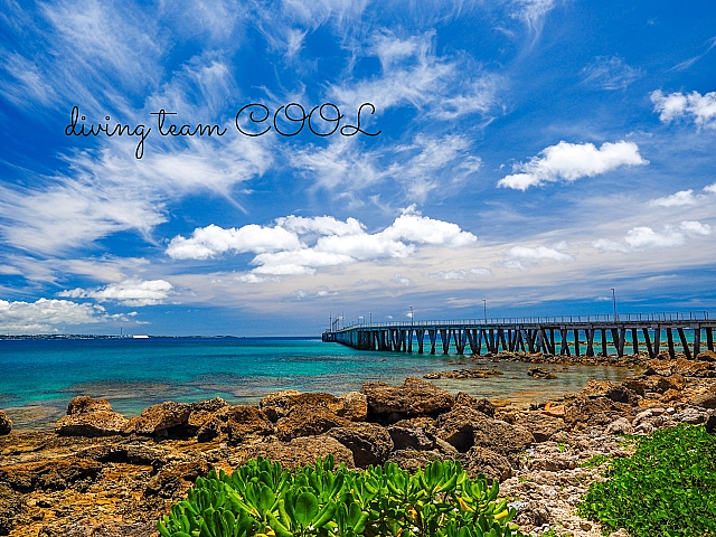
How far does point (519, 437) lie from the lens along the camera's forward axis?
8.90m

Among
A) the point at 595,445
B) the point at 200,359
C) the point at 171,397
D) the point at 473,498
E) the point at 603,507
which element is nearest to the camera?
the point at 473,498

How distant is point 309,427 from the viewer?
9.92m

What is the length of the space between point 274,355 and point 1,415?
62.3 meters

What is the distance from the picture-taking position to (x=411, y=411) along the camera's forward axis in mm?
11305

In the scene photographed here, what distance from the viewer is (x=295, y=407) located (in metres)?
11.3

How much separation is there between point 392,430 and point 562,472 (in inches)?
101

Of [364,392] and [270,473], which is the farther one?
[364,392]

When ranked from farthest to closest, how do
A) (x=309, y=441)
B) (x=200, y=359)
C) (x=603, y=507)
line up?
(x=200, y=359)
(x=309, y=441)
(x=603, y=507)

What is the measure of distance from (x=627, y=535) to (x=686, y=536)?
501 mm

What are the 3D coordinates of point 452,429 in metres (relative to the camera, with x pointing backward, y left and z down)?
(-8.91, -1.64, 2.78)

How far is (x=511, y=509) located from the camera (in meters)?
2.49

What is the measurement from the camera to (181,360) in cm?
6456

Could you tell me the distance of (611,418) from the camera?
36.5 feet

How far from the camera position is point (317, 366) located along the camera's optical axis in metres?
48.2

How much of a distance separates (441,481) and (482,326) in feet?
196

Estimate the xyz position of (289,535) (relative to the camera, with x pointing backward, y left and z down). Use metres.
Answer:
(-2.07, 0.28, 1.07)

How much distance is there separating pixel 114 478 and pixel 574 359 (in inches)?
1678

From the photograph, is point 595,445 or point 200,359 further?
point 200,359

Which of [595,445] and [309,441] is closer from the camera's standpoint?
[309,441]

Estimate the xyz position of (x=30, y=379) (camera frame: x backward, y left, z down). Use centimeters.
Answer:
(-3775, 2401, 817)

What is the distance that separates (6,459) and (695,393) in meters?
19.3

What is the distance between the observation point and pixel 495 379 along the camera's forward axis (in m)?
30.8
